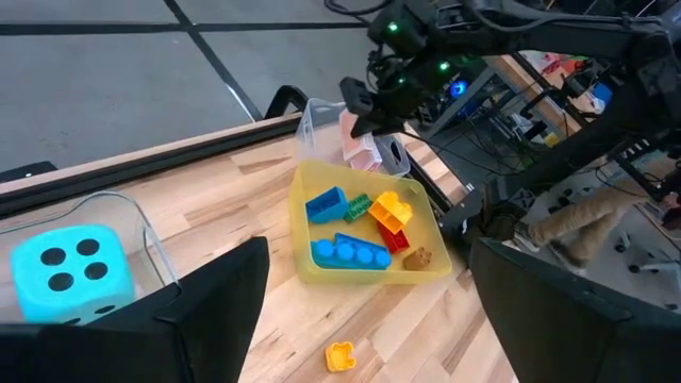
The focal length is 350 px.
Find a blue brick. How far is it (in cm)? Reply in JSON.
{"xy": [325, 207], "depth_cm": 54.3}
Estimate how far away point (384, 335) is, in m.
0.511
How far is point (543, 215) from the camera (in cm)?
261.0
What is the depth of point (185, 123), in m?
1.574
